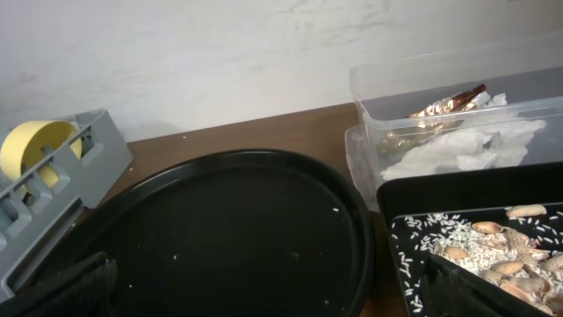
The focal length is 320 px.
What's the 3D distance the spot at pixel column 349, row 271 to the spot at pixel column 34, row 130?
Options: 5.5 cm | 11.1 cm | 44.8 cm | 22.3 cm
44.8 cm

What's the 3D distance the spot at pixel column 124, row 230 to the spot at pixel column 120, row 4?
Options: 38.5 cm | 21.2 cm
38.5 cm

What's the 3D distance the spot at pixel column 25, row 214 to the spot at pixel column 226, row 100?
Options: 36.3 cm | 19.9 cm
36.3 cm

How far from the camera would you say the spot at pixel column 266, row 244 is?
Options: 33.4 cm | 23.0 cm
33.4 cm

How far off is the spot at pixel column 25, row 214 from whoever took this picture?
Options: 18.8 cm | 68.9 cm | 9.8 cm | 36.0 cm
36.0 cm

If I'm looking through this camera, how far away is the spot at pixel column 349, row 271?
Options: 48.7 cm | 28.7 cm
28.7 cm

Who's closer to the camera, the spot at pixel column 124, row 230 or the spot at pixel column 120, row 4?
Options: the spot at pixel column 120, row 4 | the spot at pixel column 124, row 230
the spot at pixel column 124, row 230

